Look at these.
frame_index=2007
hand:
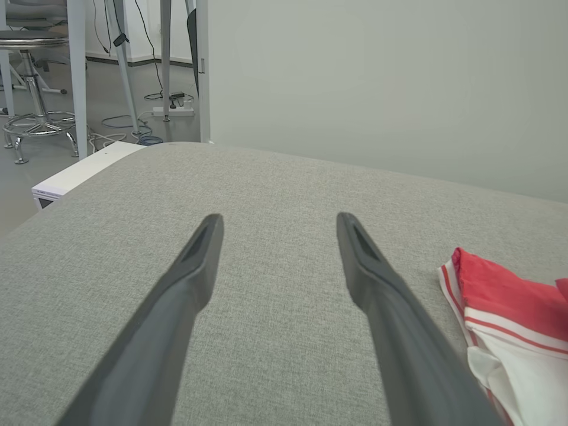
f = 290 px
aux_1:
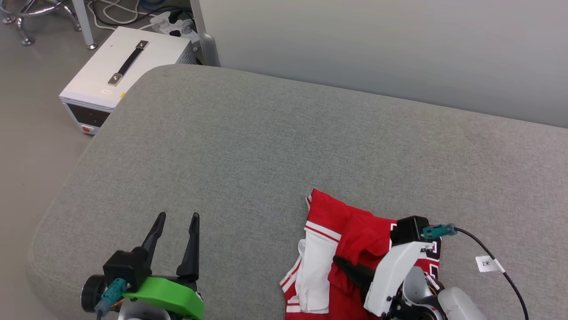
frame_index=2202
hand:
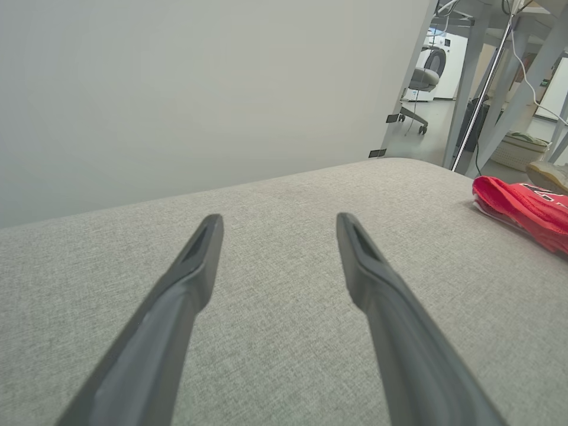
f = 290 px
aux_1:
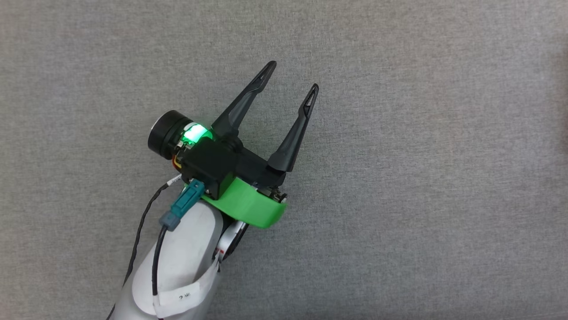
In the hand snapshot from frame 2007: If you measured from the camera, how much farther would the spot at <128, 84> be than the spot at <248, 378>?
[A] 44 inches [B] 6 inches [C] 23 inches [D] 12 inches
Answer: [A]
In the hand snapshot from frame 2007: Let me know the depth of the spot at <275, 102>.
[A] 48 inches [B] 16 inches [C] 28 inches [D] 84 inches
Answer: [C]
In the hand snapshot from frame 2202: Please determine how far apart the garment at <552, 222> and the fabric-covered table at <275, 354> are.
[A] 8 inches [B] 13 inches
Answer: [B]
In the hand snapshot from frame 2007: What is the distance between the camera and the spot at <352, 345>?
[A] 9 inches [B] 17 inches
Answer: [A]
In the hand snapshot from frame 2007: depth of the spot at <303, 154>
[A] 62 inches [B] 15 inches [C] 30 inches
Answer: [C]
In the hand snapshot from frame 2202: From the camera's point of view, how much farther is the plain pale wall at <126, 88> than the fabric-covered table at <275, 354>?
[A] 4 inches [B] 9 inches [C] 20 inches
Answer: [B]
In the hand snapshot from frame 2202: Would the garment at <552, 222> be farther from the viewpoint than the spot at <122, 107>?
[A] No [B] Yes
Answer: [A]
